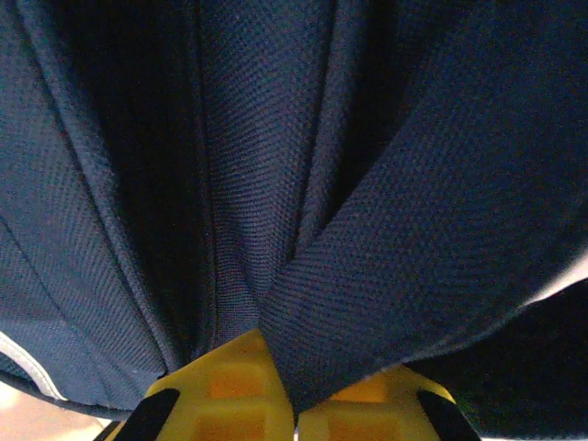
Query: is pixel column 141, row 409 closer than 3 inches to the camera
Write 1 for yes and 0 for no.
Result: 1
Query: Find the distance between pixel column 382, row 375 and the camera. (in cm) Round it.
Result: That's 7 centimeters.
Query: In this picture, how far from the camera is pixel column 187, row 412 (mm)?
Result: Maybe 57 millimeters.
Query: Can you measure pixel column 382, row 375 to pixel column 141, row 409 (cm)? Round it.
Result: 4 centimeters
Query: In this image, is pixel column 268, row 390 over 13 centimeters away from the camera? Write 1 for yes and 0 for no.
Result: 0
